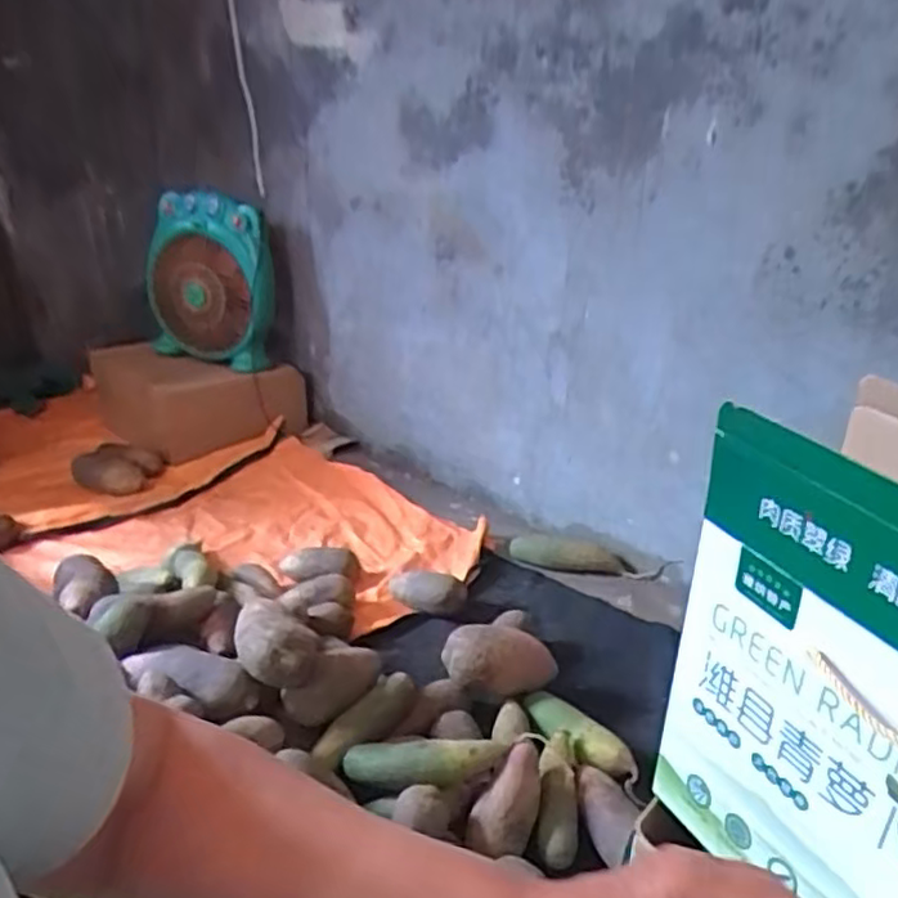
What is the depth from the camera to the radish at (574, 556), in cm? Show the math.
Edge pixels: (508, 545), (625, 564)
Real span parallel to the image plane ~ 22.6 cm
Span in pixels = sqrt((625 - 508)**2 + (564 - 545)**2) = 119 px
Focal length ~ 800 px
Distance = focal length * real span / span in pixels = 800 * 22.6 / 119 = 151.9 cm
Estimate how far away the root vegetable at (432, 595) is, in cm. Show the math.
Edge pixels: (388, 587), (467, 597)
Real span parallel to the image plane ~ 13.4 cm
Span in pixels = sqrt((467 - 388)**2 + (597 - 587)**2) = 80 px
Distance = focal length * real span / span in pixels = 800 * 13.4 / 80 = 134.0 cm
